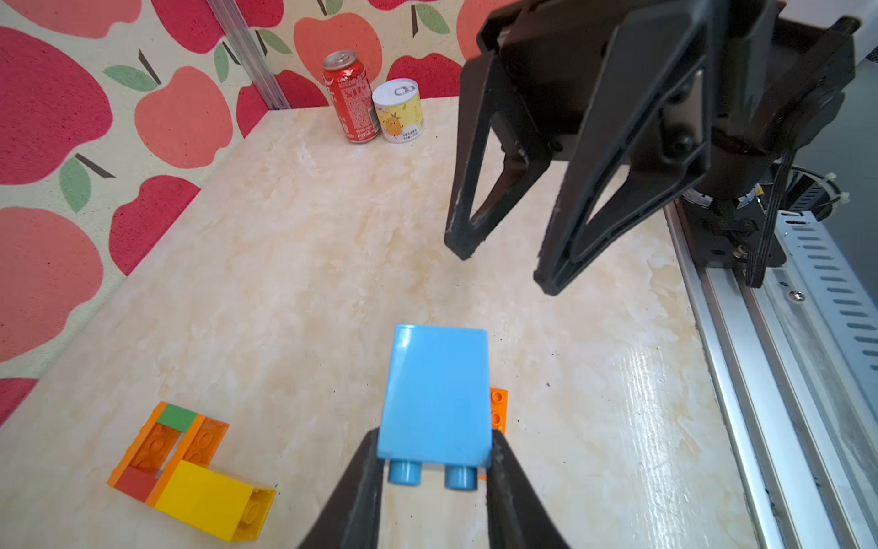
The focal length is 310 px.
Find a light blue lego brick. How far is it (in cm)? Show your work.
Position in the image: (437, 401)
Edge pixels: (386, 390), (489, 399)
Apparent size = sqrt((489 - 386)**2 + (399 - 390)**2) = 103 px
Physical size ~ 2.9 cm
Depth = focal length * physical size / apparent size = 310 * 2.9 / 103 = 8.7 cm
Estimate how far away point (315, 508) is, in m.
0.247
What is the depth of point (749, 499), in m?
0.208
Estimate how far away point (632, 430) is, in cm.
23.9
